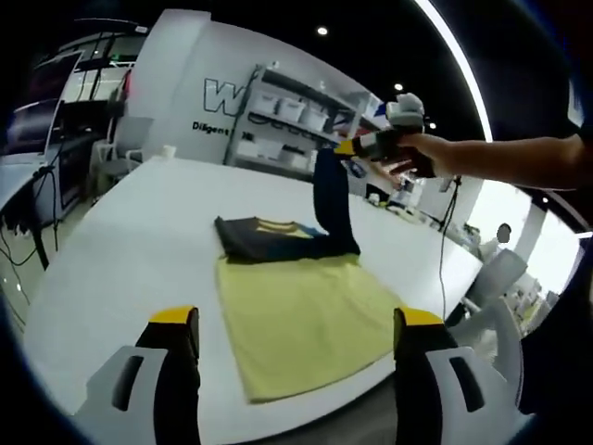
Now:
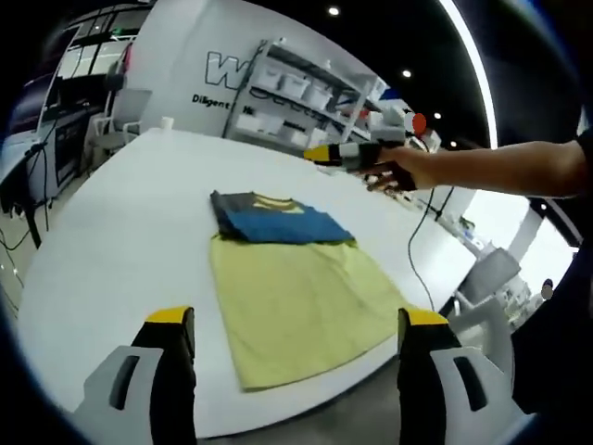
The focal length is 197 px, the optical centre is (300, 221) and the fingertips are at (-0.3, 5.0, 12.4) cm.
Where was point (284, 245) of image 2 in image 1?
[289, 262]
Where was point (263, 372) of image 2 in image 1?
[269, 384]
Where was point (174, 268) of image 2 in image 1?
[182, 288]
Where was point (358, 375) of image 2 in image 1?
[365, 385]
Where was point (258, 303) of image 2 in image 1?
[264, 319]
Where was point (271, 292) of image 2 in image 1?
[277, 308]
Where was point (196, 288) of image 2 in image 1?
[203, 306]
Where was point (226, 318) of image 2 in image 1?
[232, 333]
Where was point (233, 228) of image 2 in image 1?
[238, 248]
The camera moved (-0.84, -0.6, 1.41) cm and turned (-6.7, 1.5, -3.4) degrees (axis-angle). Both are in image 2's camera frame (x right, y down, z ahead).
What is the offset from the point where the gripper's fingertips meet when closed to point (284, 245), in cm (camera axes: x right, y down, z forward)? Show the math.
Same point in image 1: (289, 262)
Lens distortion: small
Without the rotation = (289, 262) rotated by (6.7, -1.5, 3.4) degrees = (282, 238)
Parallax in y = 238 - 245 = -7 px, too small to triangulate
Estimated depth ≈ 37.4 cm
Right of the camera = (x - centre x) · depth / focal length = (284 - 300) · 37.4 / 197 = -3.0 cm
Down from the camera = (y - centre y) · depth / focal length = (245 - 221) · 37.4 / 197 = 4.6 cm
From the fingertips = (right, down, depth) - fingertips = (-3.0, 4.6, 37.4) - (-0.3, 5.0, 12.4) = (-2.7, -0.4, 25.0) cm
Between the fingers? no
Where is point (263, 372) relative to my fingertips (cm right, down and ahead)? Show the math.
Same point in image 1: (269, 384)
Lens distortion: too large to triangulate
Estimated depth ≈ 15.9 cm
Right of the camera ≈ -3.8 cm
Down from the camera ≈ 15.7 cm
From the fingertips = (right, down, depth) - fingertips = (-3.8, 15.7, 15.9) - (-0.3, 5.0, 12.4) = (-3.5, 10.7, 3.5) cm
Between the fingers? no
